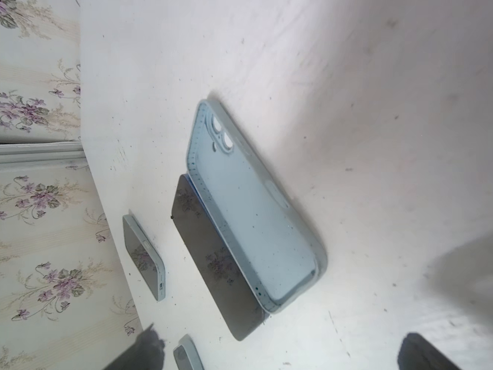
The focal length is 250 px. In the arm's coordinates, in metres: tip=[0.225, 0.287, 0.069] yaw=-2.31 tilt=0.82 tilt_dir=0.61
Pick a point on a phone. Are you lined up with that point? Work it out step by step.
Phone: at (144, 255)
Going straight down, the gripper lands at: (356, 278)
Gap right in the picture ≈ -0.343 m
Gap up in the picture ≈ -0.115 m, ignoring height (the point only appears above the landing spot because of the viewpoint)
Picture right, in the arm's axes = (cos(yaw), sin(yaw)) = (cos(-2.31), sin(-2.31)) = (-0.674, -0.739)
Picture up, in the arm's axes = (-sin(yaw), cos(yaw)) = (0.739, -0.674)
Move = gap right × picture right + gap up × picture up = -0.343 × (-0.674, -0.739) + (-0.115) × (0.739, -0.674) = (0.146, 0.331) m
Goal = tip + move = (0.225, 0.287) + (0.146, 0.331) = (0.371, 0.618) m
Distance to move = √(0.146² + 0.331²) = 0.362 m
Lined up (within 0.02 m)? 0.362 ≥ 0.02, so no
